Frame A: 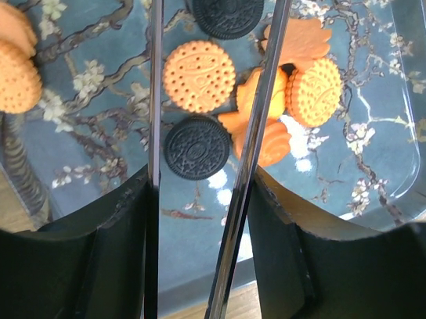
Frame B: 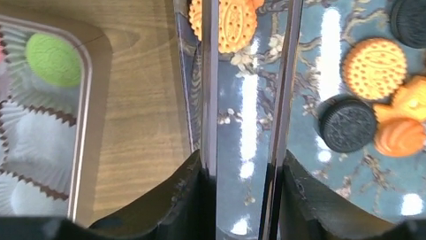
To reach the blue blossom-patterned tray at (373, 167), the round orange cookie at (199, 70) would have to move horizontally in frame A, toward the right.
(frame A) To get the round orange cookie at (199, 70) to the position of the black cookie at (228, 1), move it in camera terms 0.7 in to the right, 1.7 in up and 0.4 in back.
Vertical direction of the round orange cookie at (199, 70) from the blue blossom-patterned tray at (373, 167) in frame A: up
